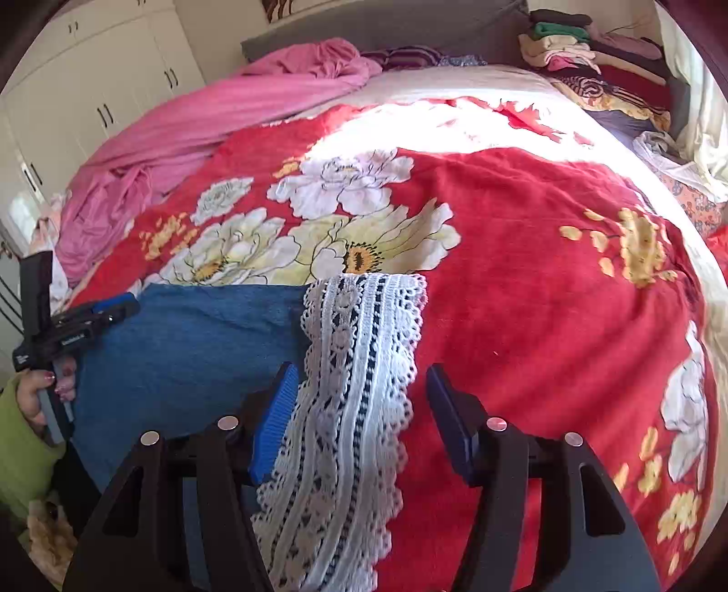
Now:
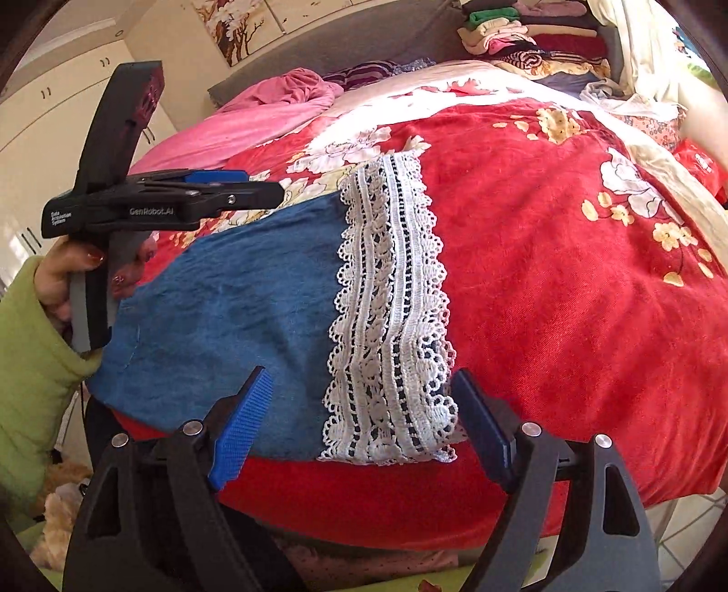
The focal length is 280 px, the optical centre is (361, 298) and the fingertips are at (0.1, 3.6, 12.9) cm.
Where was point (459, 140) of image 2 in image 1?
[504, 245]
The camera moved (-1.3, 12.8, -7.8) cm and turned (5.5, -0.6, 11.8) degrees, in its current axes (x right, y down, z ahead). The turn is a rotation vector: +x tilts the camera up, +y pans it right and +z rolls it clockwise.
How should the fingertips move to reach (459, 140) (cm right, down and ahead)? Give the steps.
In image 1: (504, 245)
Lens distortion: too large to triangulate
Estimated depth: about 24.4 cm
Right of the camera: about 10.1 cm
Down from the camera: about -16.3 cm
Offset = (right, down, depth) - fingertips = (10.1, -16.3, 24.4) - (0.1, 3.6, 12.9) = (10.0, -19.9, 11.5) cm
Would closing now pinch that exact spot? no
